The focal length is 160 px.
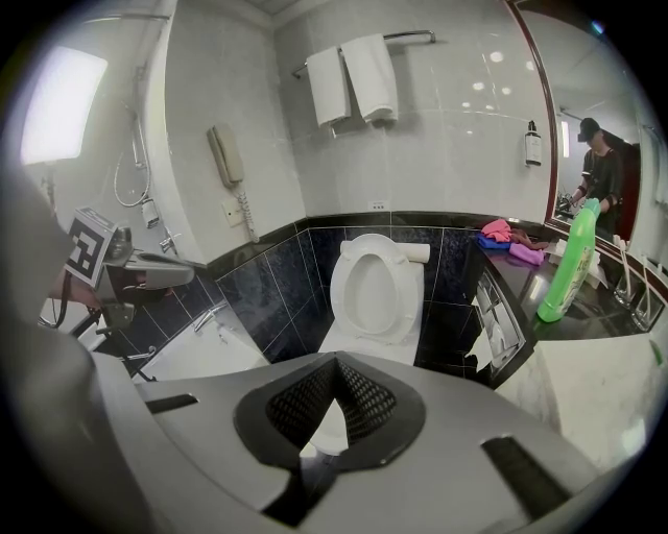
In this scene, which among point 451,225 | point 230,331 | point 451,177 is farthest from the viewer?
point 230,331

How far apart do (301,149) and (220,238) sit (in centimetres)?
56.6

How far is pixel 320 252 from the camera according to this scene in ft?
3.076

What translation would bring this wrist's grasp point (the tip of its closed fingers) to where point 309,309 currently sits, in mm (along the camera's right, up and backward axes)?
(-156, -206, -871)

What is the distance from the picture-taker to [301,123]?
581mm

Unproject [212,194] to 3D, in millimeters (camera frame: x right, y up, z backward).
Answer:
(-394, 239, -401)

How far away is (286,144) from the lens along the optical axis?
2.064ft

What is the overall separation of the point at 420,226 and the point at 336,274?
41.5 cm

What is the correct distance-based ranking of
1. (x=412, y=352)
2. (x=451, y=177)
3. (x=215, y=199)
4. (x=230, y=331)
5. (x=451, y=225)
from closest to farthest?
1. (x=215, y=199)
2. (x=451, y=177)
3. (x=451, y=225)
4. (x=412, y=352)
5. (x=230, y=331)

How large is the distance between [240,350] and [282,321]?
0.336 meters

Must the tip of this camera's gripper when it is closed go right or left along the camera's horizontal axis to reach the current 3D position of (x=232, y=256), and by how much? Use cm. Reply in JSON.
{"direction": "left", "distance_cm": 35.9}

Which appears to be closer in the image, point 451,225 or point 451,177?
point 451,177

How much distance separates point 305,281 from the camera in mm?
910

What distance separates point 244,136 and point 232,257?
0.468m

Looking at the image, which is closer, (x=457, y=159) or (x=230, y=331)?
(x=457, y=159)

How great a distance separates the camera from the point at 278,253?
0.700m

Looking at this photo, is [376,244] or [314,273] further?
[314,273]

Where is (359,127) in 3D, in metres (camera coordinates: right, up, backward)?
(0.100, 0.576, -0.510)

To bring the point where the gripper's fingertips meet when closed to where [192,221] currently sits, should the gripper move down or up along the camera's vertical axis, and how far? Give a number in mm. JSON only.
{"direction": "up", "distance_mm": 194}

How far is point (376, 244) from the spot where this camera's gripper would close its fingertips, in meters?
0.469

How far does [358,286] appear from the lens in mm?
630

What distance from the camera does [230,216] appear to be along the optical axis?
0.465 meters

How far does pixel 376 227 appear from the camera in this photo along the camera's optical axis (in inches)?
27.96

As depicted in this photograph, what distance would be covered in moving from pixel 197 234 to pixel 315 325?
894mm

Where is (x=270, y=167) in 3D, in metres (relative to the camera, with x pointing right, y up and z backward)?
(-0.279, 0.442, -0.587)

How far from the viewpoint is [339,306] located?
0.644 meters

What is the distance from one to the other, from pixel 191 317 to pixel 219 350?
1.315 ft
